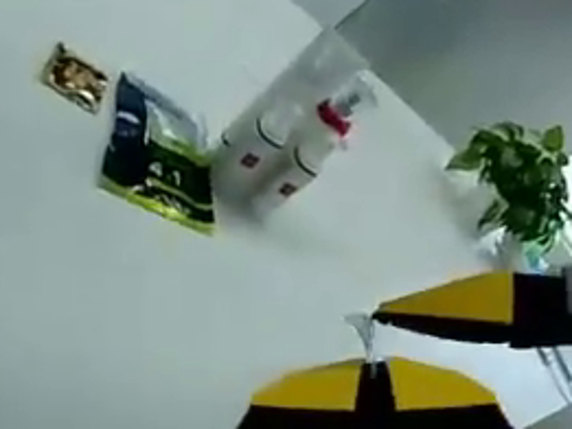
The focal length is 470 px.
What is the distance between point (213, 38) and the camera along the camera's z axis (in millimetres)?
661

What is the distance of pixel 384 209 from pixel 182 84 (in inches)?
16.90

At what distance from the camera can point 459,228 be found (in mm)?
1116

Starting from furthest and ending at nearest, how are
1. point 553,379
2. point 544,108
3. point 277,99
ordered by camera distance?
point 544,108 > point 553,379 > point 277,99

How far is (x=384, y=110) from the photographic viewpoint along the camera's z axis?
1.285m

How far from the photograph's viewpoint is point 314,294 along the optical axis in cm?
48.3

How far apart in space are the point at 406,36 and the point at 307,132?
130.60 inches

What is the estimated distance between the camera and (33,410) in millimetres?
211

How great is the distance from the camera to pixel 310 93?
0.418 metres

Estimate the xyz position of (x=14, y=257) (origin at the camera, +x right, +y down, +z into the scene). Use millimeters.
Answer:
(-172, 32, 255)

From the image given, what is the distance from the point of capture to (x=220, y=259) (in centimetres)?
40.5

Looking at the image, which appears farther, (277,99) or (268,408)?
(277,99)

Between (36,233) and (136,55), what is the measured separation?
0.274 meters

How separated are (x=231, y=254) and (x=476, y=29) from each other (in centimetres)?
321.4

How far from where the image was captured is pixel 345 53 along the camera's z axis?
0.404 m

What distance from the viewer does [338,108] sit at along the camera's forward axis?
43.9 cm

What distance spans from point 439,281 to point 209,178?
0.508m

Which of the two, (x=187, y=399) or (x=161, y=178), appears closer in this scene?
(x=187, y=399)

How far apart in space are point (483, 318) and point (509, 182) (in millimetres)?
1100

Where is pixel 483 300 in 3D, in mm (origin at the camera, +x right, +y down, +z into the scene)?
(65, 31, 143)

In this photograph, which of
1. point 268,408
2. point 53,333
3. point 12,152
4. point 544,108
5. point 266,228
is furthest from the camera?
point 544,108

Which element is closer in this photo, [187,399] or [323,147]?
[187,399]

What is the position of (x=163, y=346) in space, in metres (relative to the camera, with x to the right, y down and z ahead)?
(-0.087, 0.093, 0.308)
